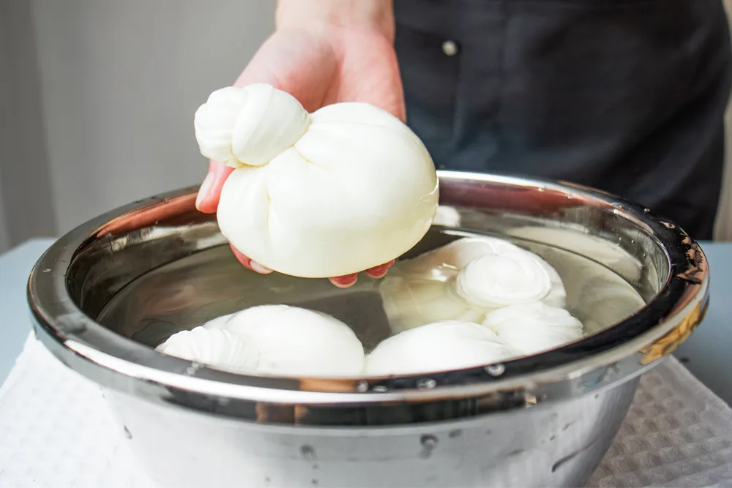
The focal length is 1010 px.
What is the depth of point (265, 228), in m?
0.64
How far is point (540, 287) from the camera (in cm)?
70.7
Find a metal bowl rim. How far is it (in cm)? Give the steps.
Position in the image: (371, 386)
Opposite edges: (43, 340), (704, 299)
Size in pixels = √((704 - 43)² + (340 - 299)²) = 662 px
Actual size ≈ 33.0 cm
Depth = focal length × actual size / size in pixels = 1010 × 33.0 / 662 = 50.3 cm
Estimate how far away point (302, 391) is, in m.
0.48
